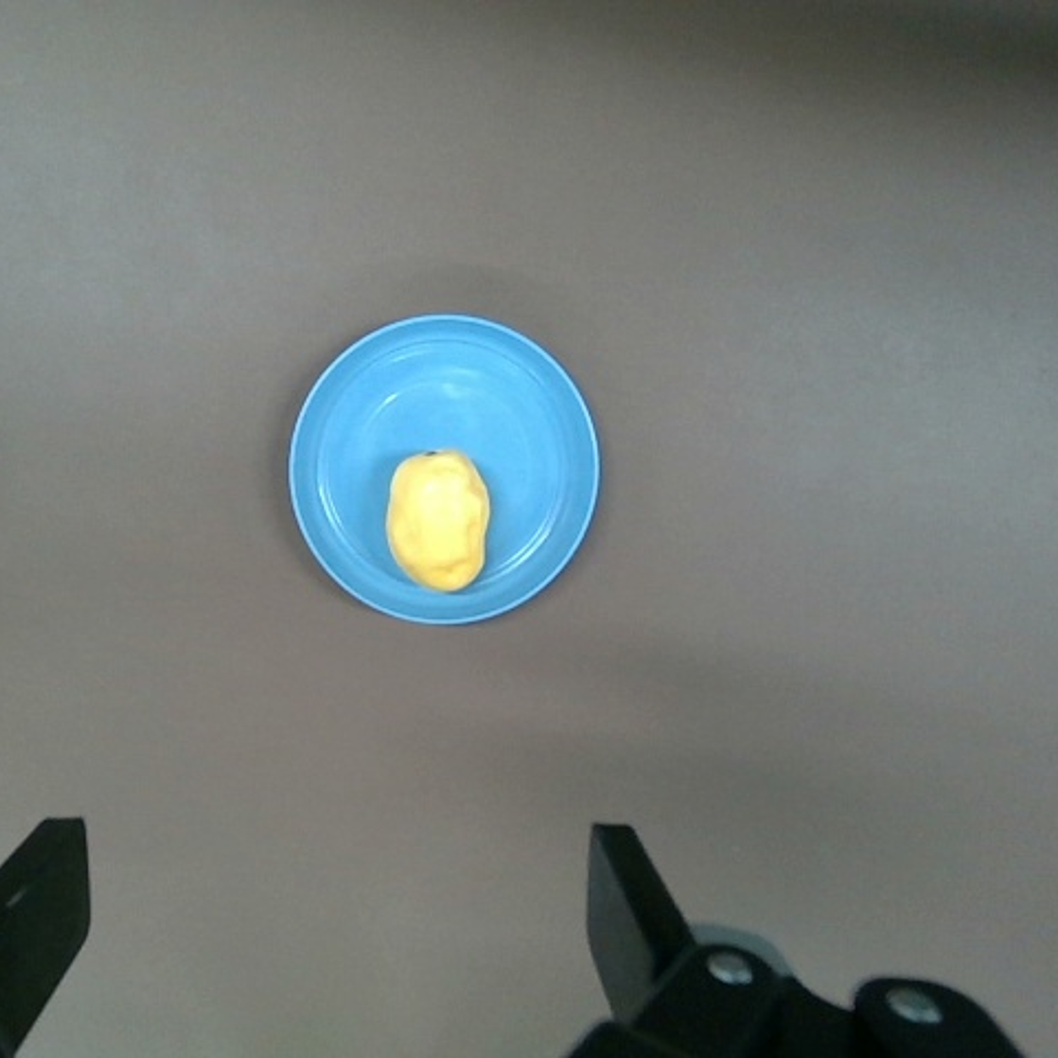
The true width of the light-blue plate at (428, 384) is 199 millimetres.
